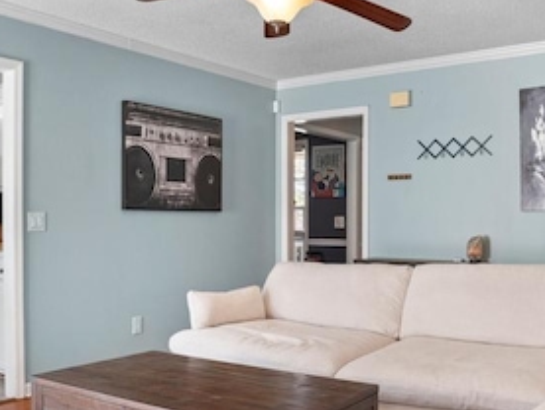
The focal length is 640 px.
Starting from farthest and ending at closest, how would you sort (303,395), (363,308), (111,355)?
1. (111,355)
2. (363,308)
3. (303,395)

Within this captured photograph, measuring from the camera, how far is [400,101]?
202 inches

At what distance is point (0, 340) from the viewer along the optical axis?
459 centimetres

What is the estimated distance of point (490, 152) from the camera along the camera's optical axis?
4.71 meters

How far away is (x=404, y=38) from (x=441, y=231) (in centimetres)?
151

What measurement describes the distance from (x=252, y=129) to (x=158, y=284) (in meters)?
1.65

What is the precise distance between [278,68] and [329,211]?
2539mm

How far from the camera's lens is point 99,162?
4450 mm

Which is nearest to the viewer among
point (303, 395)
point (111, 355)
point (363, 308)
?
point (303, 395)

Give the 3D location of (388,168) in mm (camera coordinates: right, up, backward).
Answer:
(962, 298, -5245)

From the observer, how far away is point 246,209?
5604mm

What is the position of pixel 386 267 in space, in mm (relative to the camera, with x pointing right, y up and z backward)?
(707, -381, -3913)

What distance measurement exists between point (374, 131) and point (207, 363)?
9.95 feet

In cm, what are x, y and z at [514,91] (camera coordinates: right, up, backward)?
(177, 82, -461)

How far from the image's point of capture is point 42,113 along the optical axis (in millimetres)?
4140

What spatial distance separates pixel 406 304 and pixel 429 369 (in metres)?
0.90

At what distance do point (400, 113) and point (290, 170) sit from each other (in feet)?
3.88

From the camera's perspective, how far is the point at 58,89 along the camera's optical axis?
4.23 meters

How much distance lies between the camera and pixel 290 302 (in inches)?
161

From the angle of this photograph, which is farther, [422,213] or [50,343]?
[422,213]

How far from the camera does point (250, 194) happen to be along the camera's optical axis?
5.65 m

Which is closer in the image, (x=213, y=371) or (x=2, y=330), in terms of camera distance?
(x=213, y=371)

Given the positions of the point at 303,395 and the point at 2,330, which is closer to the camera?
the point at 303,395
